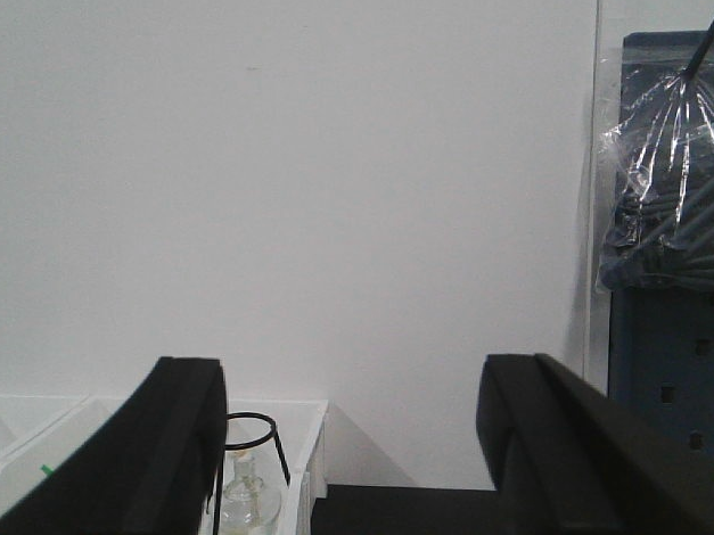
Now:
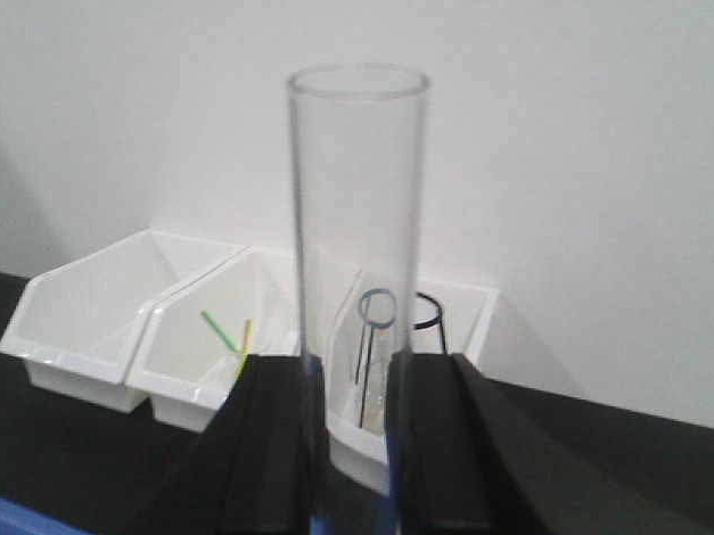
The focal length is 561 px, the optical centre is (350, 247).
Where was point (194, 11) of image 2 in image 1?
[28, 187]
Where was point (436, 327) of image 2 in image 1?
[272, 441]
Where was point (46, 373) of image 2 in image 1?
out of view
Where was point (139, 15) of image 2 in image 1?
out of view
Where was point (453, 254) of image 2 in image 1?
[284, 373]
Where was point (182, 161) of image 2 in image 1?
[18, 320]
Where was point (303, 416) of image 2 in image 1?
on the gripper
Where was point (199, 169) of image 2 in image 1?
[37, 326]
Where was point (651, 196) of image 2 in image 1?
[426, 305]
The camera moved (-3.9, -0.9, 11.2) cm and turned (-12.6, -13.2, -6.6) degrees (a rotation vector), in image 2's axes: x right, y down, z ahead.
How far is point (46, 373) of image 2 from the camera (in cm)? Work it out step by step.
Same point in image 1: out of view, so can't triangulate
Depth by eye ≈ 59.1 cm
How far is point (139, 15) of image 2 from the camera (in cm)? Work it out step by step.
Same point in image 1: out of view, so can't triangulate
Depth by eye ≈ 67.0 cm
